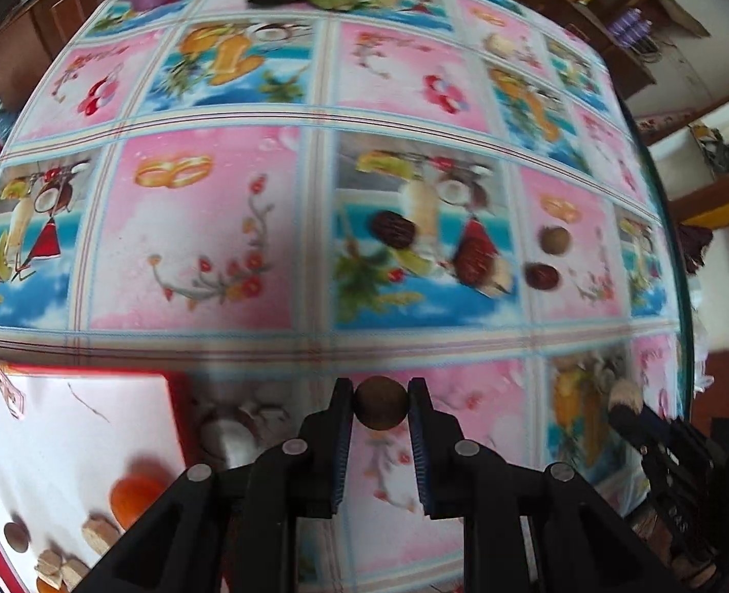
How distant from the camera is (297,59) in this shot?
0.189 meters

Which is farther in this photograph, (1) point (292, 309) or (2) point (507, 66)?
(2) point (507, 66)

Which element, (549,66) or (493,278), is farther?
(549,66)

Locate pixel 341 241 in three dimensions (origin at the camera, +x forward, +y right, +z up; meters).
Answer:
(0.173, -0.013, 0.030)

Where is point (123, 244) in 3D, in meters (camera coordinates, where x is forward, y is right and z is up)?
(0.141, -0.139, 0.031)

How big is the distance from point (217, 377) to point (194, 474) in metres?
0.086

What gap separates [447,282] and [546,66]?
0.368 m

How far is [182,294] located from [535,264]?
217mm

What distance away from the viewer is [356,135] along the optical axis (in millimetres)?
187

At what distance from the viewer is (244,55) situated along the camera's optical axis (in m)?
0.180

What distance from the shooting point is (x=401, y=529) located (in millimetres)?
147

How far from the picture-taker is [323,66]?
193mm

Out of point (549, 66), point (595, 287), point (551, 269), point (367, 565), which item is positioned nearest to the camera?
point (367, 565)

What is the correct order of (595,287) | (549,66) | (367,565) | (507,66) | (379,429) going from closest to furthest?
1. (379,429)
2. (367,565)
3. (595,287)
4. (507,66)
5. (549,66)

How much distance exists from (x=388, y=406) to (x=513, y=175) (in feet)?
0.665

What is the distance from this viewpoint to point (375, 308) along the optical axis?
17.0 centimetres

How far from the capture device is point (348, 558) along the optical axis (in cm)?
13.5

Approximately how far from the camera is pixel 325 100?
18.7cm

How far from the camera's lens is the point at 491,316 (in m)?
0.188

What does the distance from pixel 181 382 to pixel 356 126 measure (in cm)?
18.4

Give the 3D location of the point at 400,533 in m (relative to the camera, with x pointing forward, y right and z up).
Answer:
(0.146, 0.019, -0.138)

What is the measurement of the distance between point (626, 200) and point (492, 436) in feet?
1.078

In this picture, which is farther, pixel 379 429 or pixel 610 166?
pixel 610 166
